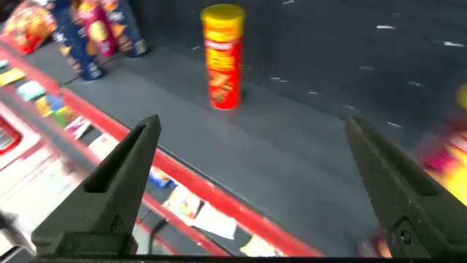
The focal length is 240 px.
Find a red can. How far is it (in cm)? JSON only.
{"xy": [222, 17], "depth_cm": 40.9}
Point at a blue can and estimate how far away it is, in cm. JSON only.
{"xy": [78, 50], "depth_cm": 55.7}
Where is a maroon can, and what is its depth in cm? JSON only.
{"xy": [91, 14], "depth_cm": 66.8}
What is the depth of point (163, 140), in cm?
49.3
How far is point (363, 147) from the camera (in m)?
0.106
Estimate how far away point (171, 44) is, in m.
0.736
